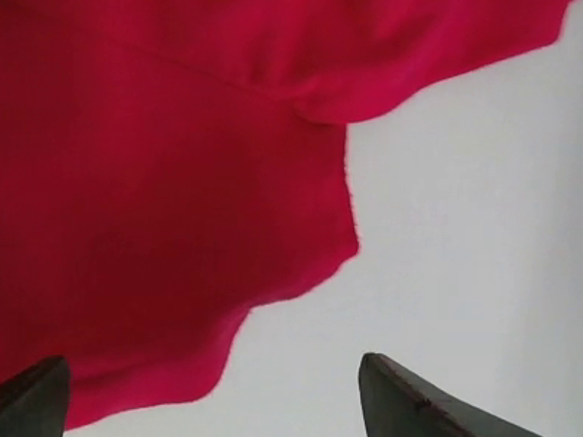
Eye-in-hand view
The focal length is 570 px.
Q1. In this picture, the red cloth at (24, 153) is left of the gripper or right? Reply in plain English.
A1. For the red cloth at (24, 153), it's left.

Q2. What's the distance to the red cloth at (24, 153) from the camera position? Reply in plain English.
A2. Roughly 5 inches.

